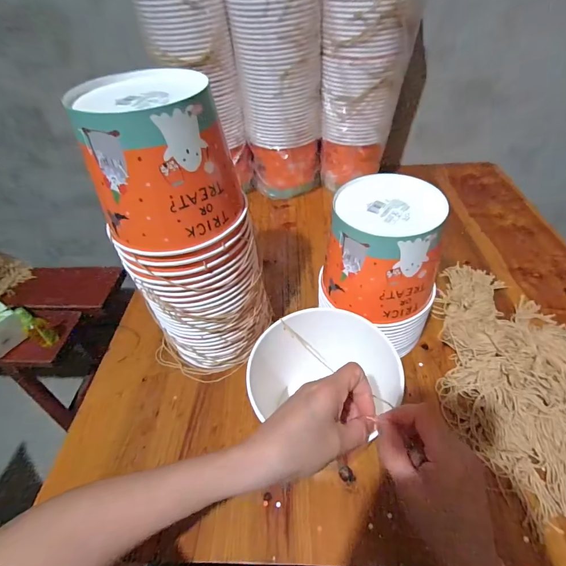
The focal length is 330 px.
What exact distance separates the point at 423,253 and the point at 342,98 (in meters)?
0.444

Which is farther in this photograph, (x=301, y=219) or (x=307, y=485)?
(x=301, y=219)

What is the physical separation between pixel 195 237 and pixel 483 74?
31.72 inches

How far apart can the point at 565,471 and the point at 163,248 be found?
51.3cm

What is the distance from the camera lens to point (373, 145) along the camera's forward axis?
2.327 feet

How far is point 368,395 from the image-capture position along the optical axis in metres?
0.292

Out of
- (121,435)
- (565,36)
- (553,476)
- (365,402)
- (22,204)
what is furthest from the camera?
(22,204)

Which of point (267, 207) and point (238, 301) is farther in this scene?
point (267, 207)

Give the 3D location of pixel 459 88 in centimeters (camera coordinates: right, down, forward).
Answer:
(41.6, -45.6, 76.9)

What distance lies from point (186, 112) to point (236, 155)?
49.6cm

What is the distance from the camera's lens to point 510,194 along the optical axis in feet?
2.436

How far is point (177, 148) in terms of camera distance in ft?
0.971

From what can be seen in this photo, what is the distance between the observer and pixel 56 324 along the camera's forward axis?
812 millimetres

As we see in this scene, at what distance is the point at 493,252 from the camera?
0.621m

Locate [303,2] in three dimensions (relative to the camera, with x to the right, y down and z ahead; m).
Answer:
(0.036, -0.467, 0.559)

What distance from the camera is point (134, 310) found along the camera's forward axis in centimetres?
57.0

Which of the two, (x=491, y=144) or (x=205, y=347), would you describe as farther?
(x=491, y=144)

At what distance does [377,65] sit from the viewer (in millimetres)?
609

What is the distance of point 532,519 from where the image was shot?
1.106 feet

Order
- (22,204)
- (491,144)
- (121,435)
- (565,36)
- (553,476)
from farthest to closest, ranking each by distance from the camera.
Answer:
(22,204), (491,144), (565,36), (121,435), (553,476)

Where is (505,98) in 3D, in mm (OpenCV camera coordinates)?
(533, -441, 780)

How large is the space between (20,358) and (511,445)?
0.995 meters

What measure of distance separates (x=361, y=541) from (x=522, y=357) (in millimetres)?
307
